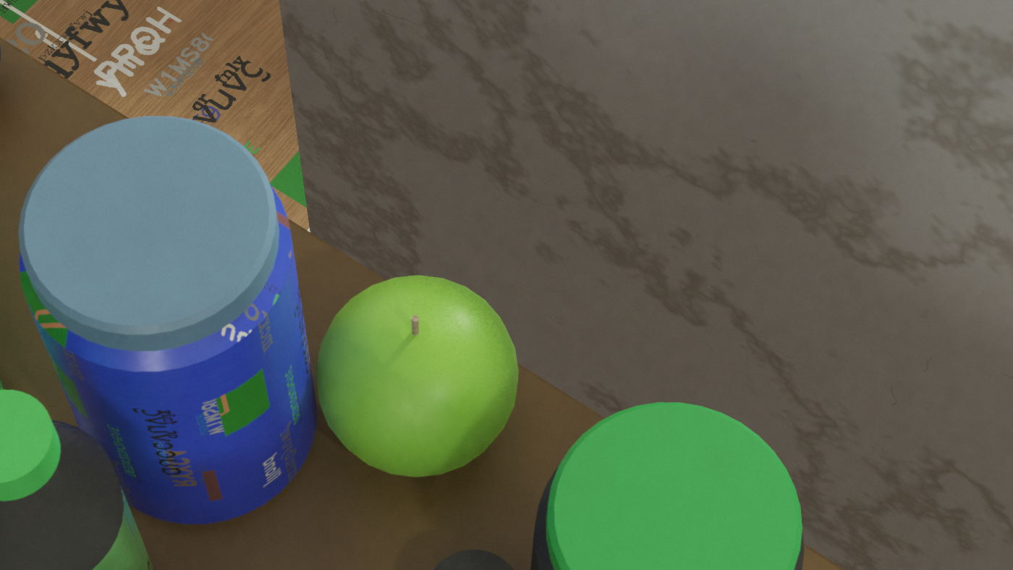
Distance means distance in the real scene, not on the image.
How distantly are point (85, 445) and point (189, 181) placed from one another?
0.09 metres

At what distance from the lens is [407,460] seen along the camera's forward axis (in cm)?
66.6

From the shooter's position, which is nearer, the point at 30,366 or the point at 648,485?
the point at 648,485

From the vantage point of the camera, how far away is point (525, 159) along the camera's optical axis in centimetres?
110.8

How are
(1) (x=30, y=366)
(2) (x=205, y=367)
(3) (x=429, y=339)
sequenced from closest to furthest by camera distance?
(2) (x=205, y=367) → (3) (x=429, y=339) → (1) (x=30, y=366)

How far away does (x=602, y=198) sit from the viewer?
108.8 centimetres

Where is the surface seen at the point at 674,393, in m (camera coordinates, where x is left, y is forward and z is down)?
(-0.109, 1.223, 0.071)

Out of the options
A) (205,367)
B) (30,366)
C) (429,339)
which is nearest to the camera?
(205,367)

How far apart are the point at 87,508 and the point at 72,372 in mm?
47

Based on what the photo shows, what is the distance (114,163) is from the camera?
23.32 inches

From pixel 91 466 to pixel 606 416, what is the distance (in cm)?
75.9

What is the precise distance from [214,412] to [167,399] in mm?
21

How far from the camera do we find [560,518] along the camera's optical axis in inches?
23.14

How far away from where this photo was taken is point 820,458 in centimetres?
116.8

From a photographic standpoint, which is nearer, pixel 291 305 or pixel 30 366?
pixel 291 305

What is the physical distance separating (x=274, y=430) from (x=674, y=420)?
0.14 metres

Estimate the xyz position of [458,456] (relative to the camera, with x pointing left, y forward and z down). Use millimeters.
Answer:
(17, 671, 61)

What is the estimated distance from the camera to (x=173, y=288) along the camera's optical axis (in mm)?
571

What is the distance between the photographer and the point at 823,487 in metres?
1.20

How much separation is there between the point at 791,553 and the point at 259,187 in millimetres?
201

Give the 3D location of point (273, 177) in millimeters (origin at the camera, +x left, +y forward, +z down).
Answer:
(208, 1678, -96)

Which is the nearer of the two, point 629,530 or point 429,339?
point 629,530

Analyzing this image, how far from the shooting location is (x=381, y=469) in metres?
0.68
